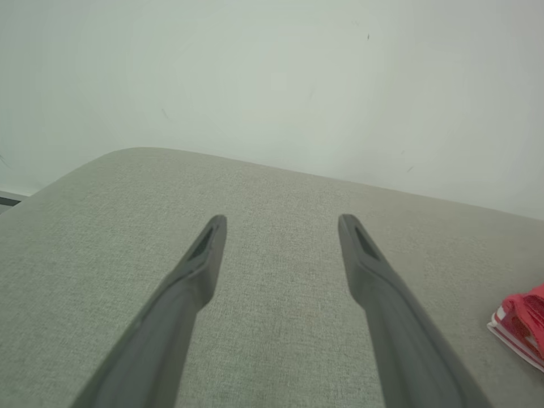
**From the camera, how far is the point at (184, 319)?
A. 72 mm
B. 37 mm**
A

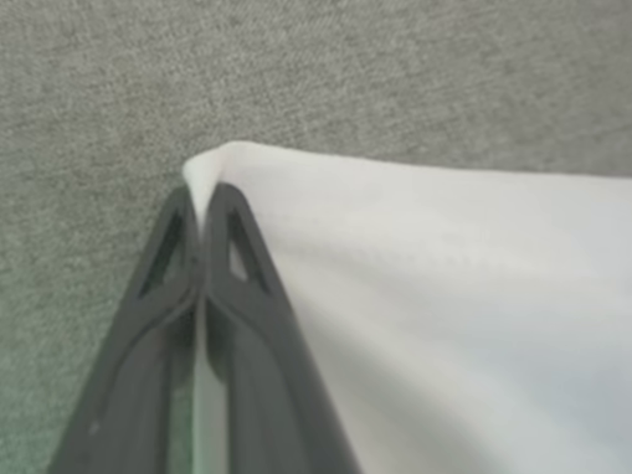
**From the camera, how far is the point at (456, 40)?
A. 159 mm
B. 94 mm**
B

